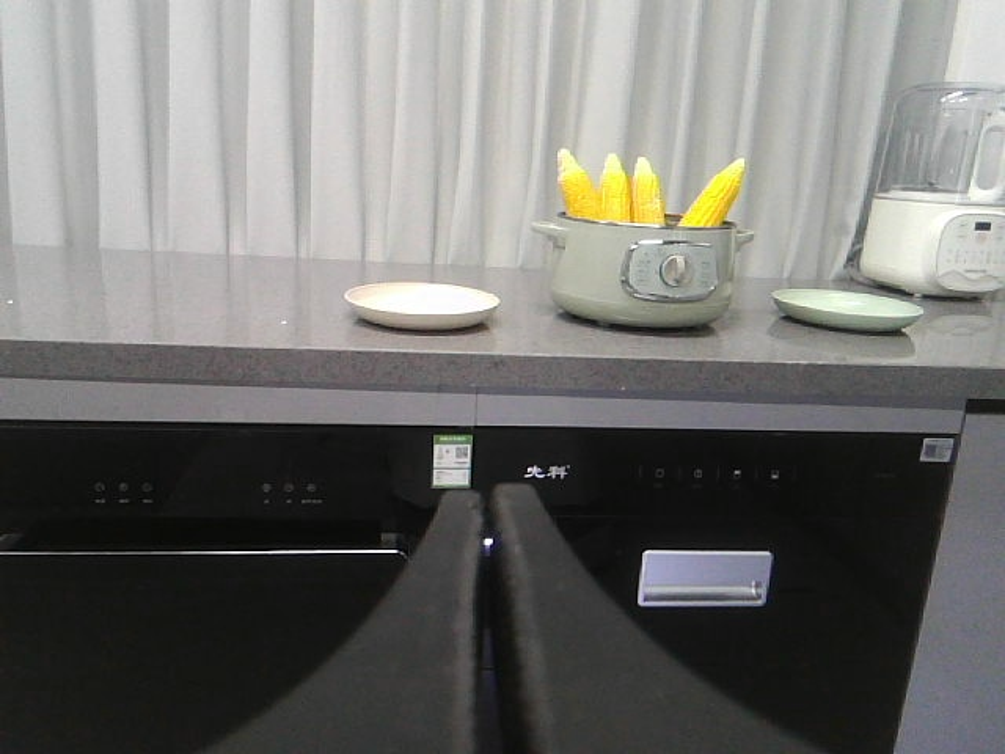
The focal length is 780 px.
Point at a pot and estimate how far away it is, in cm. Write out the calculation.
Position in the image: (619, 274)
Opposite edges: (551, 270), (731, 272)
Span in pixels = sqrt((731 - 551)^2 + (272 - 270)^2) = 180 px
Physical span ≈ 22.5 cm
Depth = focal length * physical span / span in pixels = 780 * 22.5 / 180 = 97.5 cm
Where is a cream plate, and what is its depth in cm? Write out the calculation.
Position in the image: (476, 305)
Opposite edges: (350, 305), (497, 305)
Span in pixels = 497 - 350 = 147 px
Physical span ≈ 17.8 cm
Depth = focal length * physical span / span in pixels = 780 * 17.8 / 147 = 94.4 cm
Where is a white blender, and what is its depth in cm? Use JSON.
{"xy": [933, 242], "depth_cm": 125.7}
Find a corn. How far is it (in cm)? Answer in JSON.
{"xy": [713, 203], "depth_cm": 102.3}
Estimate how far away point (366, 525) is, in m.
0.88
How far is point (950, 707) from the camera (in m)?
1.02
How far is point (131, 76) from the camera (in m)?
1.34
